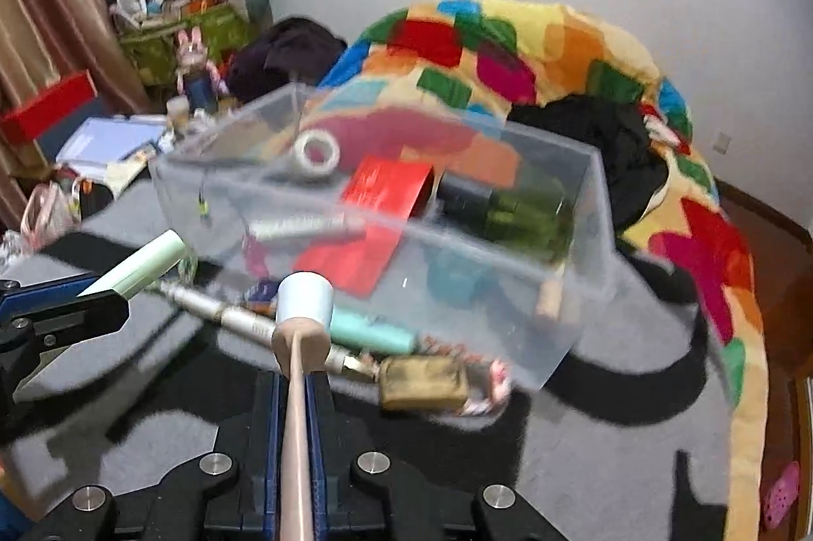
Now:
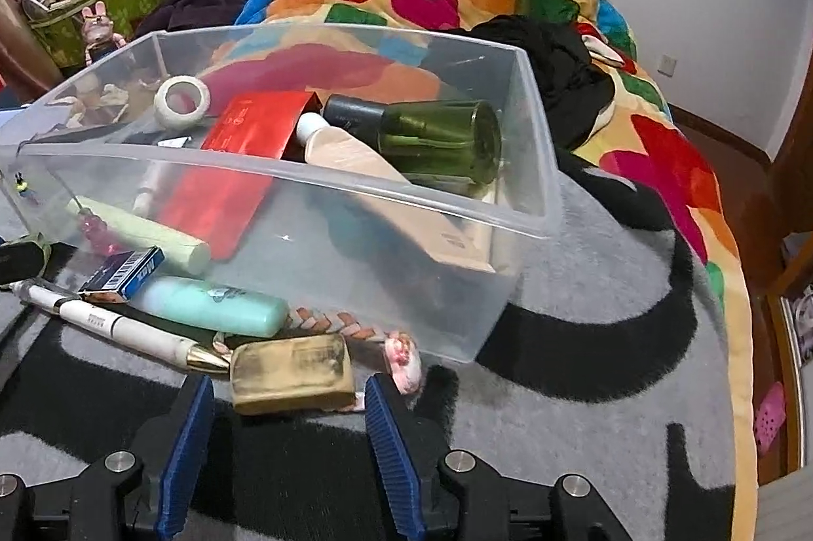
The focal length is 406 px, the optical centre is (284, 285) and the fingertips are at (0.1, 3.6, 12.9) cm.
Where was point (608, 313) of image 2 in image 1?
[640, 364]
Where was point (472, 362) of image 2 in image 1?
[540, 389]
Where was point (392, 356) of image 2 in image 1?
[494, 377]
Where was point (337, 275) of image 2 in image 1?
[449, 316]
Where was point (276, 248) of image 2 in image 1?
[402, 290]
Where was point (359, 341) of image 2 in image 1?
[468, 365]
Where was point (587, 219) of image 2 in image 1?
[632, 293]
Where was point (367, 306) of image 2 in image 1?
[474, 341]
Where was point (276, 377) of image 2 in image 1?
[415, 383]
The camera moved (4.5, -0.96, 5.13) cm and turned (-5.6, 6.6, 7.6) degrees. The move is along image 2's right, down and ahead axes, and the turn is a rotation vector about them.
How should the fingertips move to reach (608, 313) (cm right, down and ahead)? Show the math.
Match in image 1: (640, 364)
Lens distortion: too large to triangulate
Depth by eye ≈ 13.8 cm
Right of the camera ≈ 14.5 cm
Down from the camera ≈ 1.2 cm
Offset = (right, down, depth) - fingertips = (14.5, 1.2, 13.8) - (0.1, 3.6, 12.9) = (14.4, -2.4, 0.9) cm
Between the fingers? no
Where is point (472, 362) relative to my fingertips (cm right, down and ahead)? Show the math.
Match in image 1: (540, 389)
Lens distortion: too large to triangulate
Depth by eye ≈ 13.9 cm
Right of the camera ≈ 7.1 cm
Down from the camera ≈ 2.9 cm
Offset = (right, down, depth) - fingertips = (7.1, 2.9, 13.9) - (0.1, 3.6, 12.9) = (7.0, -0.7, 1.0) cm
Between the fingers? no
